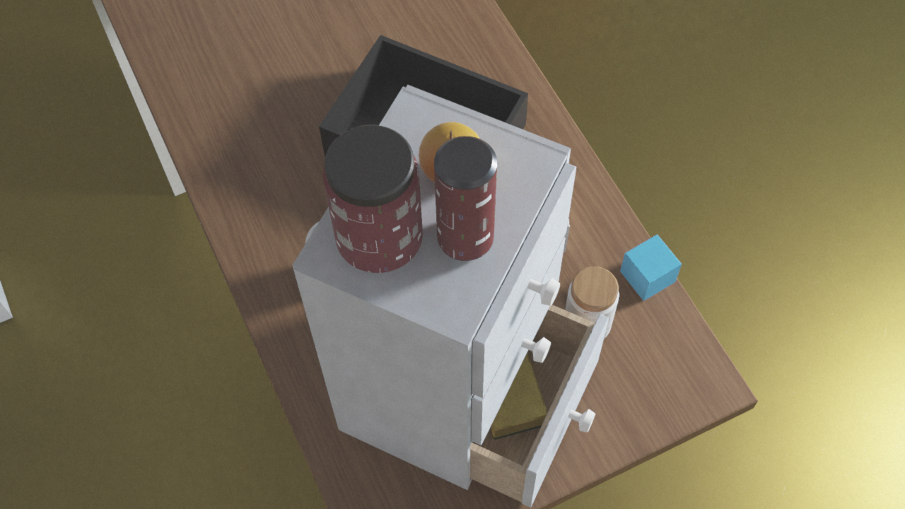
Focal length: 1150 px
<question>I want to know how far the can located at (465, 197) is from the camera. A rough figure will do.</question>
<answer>~1.0 m</answer>
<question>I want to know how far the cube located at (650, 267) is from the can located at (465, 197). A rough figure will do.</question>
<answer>~0.6 m</answer>
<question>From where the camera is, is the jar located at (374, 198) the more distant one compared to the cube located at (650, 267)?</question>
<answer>no</answer>
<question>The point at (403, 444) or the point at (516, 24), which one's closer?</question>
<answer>the point at (403, 444)</answer>
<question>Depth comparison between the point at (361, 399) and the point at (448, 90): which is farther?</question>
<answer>the point at (448, 90)</answer>
